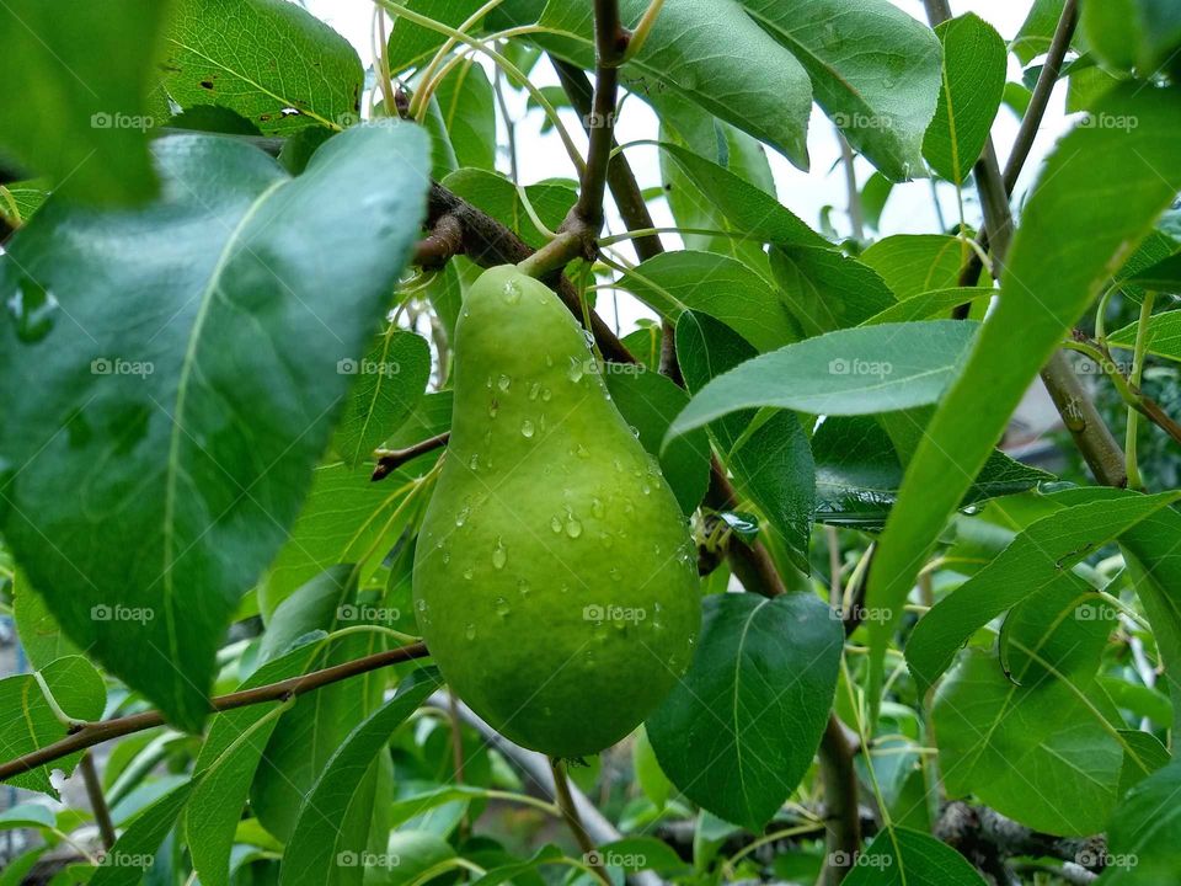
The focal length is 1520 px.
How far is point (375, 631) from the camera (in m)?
0.439
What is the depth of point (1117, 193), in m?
0.224
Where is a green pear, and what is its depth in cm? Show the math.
Location: (550, 535)
Endpoints: (506, 266), (583, 753)
Size in the image = sqrt((583 - 506)^2 + (753 - 266)^2) = 493 px
Physical size: about 10.1 cm
Distance from the camera = focal length * physical size / size in the image = 1520 * 10.1 / 493 = 31.1 cm
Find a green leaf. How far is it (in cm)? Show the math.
Location: (840, 374)
Endpoints: (678, 416), (968, 345)
Size in the image = sqrt((968 - 678)^2 + (416 - 345)^2) = 299 px
Physical size: about 5.1 cm
Distance from the camera = focal length * physical size / size in the image = 1520 * 5.1 / 299 = 25.9 cm
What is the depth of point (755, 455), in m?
0.349
